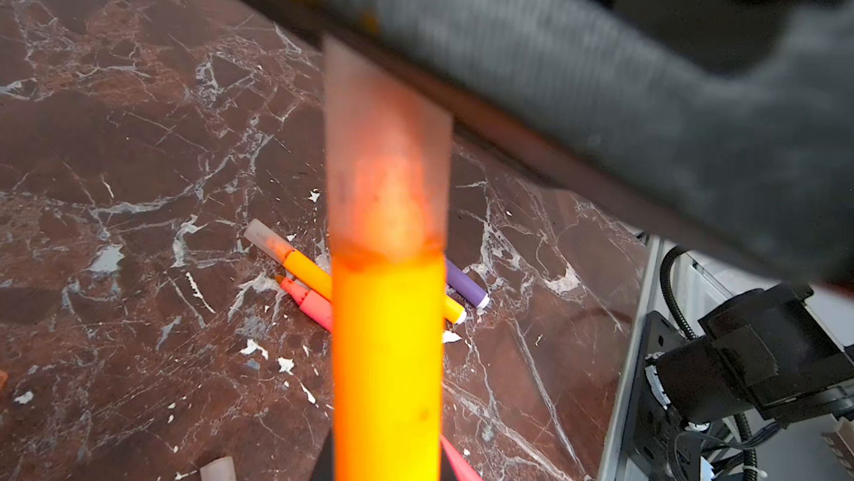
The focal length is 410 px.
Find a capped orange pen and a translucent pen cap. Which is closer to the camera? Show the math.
Capped orange pen: at (305, 271), depth ≈ 29.2 cm
Translucent pen cap: at (386, 155), depth ≈ 4.7 cm
Compare the depths: 4.7 < 29.2
Answer: translucent pen cap
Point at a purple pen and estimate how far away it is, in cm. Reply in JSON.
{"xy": [467, 286], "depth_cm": 35.7}
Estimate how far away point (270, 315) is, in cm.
27.4
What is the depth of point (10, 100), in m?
0.281
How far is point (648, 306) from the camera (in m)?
0.498
